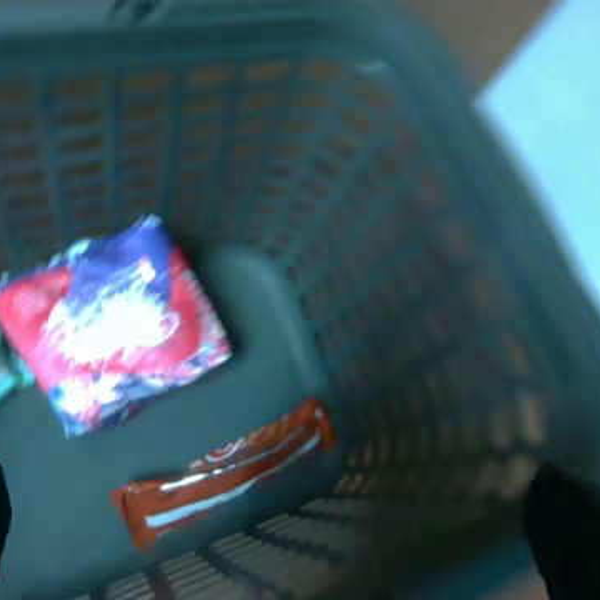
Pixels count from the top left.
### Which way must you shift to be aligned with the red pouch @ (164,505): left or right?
left

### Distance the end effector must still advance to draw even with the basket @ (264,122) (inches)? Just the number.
11.1

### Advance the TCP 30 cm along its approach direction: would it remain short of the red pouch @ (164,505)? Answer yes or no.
No

